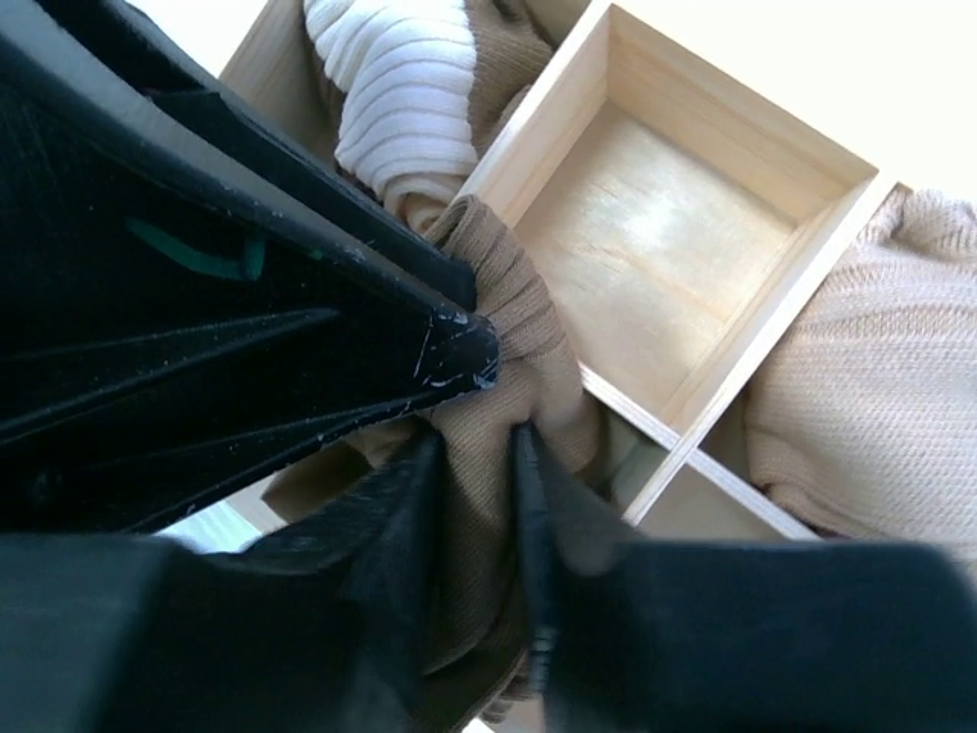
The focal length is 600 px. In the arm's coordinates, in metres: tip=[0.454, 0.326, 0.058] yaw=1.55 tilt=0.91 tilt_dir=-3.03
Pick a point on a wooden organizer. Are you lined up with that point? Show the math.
Wooden organizer: at (680, 213)
Where the gripper would land if lowered straight down: (479, 437)
Offset right in the image ~ 0.053 m
Offset up in the image ~ 0.064 m
Image right, in the arm's axes = (cos(yaw), sin(yaw)) = (cos(1.55), sin(1.55)) = (0.021, 1.000)
Image up, in the arm's axes = (-sin(yaw), cos(yaw)) = (-1.000, 0.021)
Move = offset right * image right + offset up * image up = 0.053 * (0.021, 1.000) + 0.064 * (-1.000, 0.021) = (-0.063, 0.054) m
Goal = tip + move = (0.454, 0.326) + (-0.063, 0.054) = (0.391, 0.380) m
Length of the move = sqrt((-0.063)**2 + 0.054**2) = 0.083 m
Lined up (within 0.02 m)? 0.083 >= 0.02, so no
